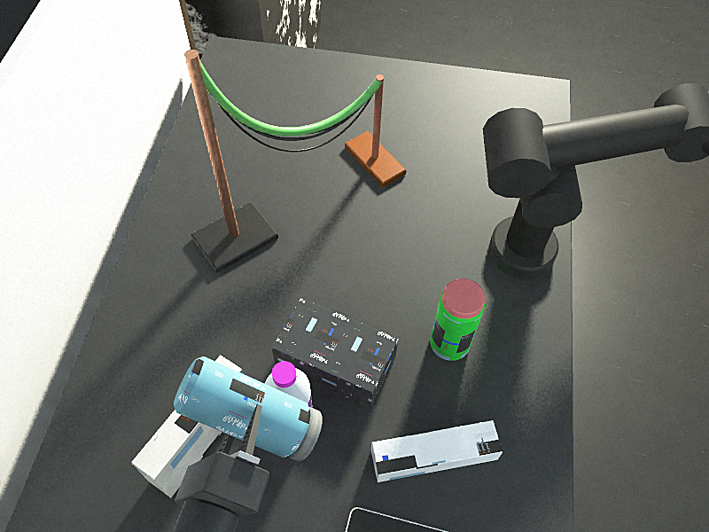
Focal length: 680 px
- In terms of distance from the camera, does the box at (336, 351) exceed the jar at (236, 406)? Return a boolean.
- True
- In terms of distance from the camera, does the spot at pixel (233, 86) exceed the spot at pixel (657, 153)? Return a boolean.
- False
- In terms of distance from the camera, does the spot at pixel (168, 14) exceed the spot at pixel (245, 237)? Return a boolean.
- True
